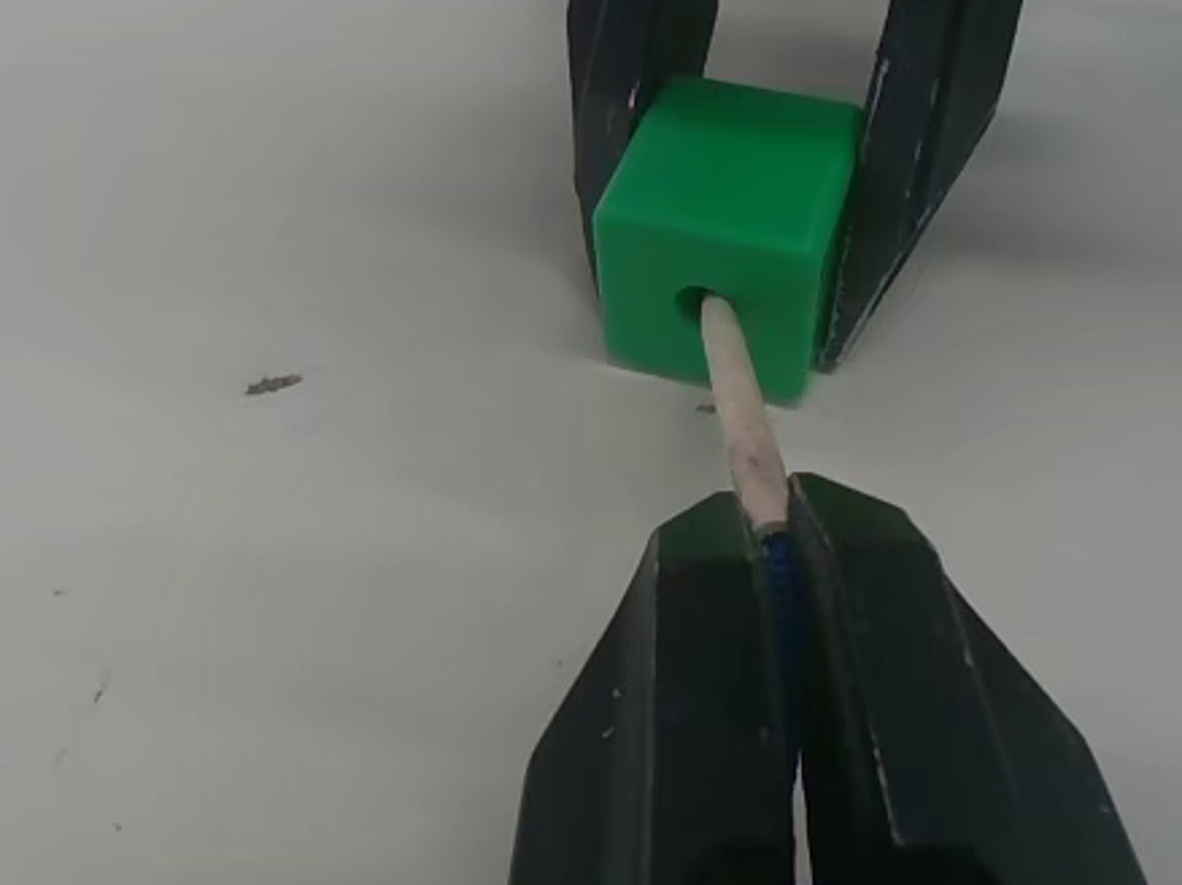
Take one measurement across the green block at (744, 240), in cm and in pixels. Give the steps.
True size ~ 3.0 cm
Edge pixels: (594, 212), (835, 257)
Size in the image = sqrt((835 - 594)**2 + (257 - 212)**2) = 245 px
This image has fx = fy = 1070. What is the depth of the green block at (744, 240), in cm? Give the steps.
Depth = focal length * true size / size in the image = 1070 * 3.0 / 245 = 13.1 cm
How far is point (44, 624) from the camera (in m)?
0.134
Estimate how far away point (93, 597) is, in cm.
13.6
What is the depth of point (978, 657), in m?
0.069
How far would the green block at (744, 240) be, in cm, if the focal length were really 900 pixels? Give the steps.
Depth = focal length * true size / size in the image = 900 * 3.0 / 245 = 11.0 cm
